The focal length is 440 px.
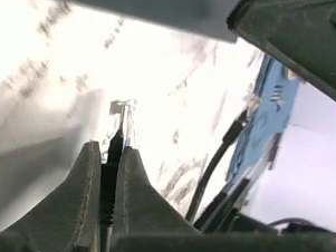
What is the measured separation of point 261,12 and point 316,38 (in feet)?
0.08

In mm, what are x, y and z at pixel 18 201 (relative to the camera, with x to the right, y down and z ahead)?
(-47, 24, 135)

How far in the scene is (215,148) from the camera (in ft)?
1.20

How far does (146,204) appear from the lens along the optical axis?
9.3 centimetres

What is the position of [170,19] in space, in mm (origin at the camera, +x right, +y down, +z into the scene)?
(1, -32, 128)

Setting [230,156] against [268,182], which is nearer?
[230,156]

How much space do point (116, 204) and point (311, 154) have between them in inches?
29.00

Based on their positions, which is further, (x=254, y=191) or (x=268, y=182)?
(x=268, y=182)

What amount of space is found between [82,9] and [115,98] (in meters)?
0.05

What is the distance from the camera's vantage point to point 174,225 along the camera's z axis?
0.270 ft

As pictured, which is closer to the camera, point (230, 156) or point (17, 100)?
point (17, 100)

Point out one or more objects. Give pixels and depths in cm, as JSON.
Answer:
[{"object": "small plug", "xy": [120, 114], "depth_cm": 17.4}]

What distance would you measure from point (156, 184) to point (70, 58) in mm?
140

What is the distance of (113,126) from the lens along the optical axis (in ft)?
0.58

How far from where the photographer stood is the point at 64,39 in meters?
0.13

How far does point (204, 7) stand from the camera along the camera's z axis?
0.495 feet

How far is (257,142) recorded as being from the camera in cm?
52.2

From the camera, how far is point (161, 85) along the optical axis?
0.21 meters
